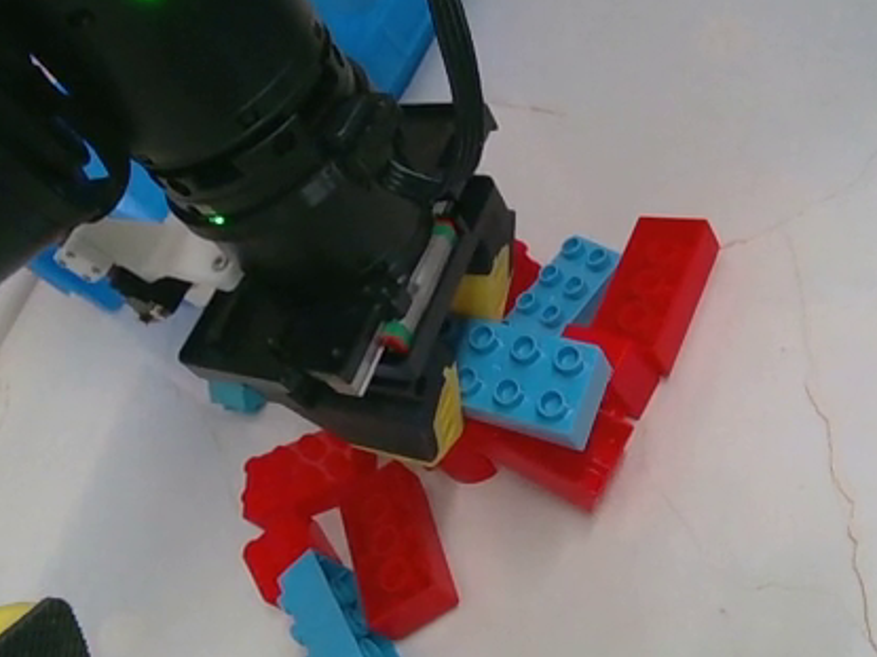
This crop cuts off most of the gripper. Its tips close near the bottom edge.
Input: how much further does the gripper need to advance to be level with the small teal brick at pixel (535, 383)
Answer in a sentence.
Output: Measured along the approach axis, the fingertips are short of the small teal brick at pixel (535, 383) by 17.1 centimeters.
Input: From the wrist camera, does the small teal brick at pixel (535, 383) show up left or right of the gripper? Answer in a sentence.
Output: To bring the tool in line with the small teal brick at pixel (535, 383), nudge it right.
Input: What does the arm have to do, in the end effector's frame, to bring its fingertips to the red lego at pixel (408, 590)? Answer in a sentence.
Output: Measured from the fingertips in the gripper's own frame, the red lego at pixel (408, 590) lies 2.7 centimeters to the left, 15.0 centimeters down and 17.0 centimeters forward.
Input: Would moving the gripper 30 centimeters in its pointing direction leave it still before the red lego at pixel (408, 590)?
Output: no
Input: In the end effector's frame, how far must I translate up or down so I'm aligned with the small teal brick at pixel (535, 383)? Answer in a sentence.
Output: The gripper's vertical error to the small teal brick at pixel (535, 383), expressed in its own frame, is 6.1 centimeters down.
